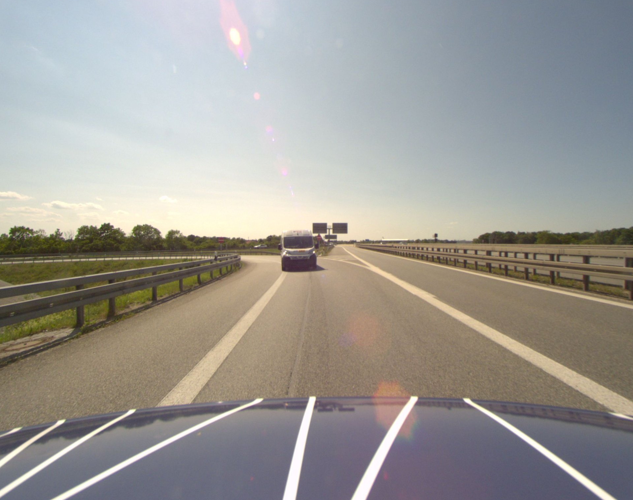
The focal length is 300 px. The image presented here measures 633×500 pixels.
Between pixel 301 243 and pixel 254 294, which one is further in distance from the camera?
pixel 301 243

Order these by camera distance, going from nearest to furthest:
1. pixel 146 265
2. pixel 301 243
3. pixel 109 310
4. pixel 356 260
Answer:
pixel 109 310
pixel 301 243
pixel 356 260
pixel 146 265

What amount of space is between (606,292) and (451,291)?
4890 mm

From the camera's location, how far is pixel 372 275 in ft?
47.2

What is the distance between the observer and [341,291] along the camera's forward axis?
1011 centimetres

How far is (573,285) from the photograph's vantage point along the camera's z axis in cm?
1095

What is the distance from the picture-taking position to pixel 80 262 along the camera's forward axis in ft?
212

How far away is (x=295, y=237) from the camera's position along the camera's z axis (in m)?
18.2

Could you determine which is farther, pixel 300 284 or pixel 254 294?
pixel 300 284

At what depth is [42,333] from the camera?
20.5ft

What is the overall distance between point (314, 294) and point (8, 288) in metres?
46.9

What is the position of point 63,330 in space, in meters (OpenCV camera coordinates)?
(-5.35, 1.69, 6.31)

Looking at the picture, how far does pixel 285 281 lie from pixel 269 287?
155cm

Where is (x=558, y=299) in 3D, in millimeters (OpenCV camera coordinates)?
(6363, 1288, 7988)

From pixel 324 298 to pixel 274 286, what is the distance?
347cm

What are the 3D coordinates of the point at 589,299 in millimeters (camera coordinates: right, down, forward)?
(7576, 1352, 8444)

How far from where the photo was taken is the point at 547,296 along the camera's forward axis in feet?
27.7

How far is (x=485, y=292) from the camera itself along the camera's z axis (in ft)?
30.6

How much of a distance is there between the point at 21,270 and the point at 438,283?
3240 inches

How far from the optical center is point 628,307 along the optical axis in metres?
7.45

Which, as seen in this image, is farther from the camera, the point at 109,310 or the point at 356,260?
the point at 356,260

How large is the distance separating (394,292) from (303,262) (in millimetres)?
8057

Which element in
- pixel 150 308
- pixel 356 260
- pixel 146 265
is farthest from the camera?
pixel 146 265
